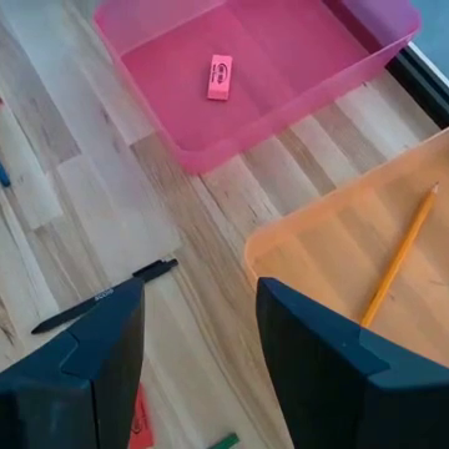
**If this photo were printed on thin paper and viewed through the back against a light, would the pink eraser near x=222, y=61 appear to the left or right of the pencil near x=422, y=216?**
right

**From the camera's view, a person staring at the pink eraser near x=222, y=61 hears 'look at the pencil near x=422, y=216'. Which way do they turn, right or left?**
right

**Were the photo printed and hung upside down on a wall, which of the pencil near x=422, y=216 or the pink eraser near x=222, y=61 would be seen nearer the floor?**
the pink eraser

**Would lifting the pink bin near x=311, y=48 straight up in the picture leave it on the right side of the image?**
yes

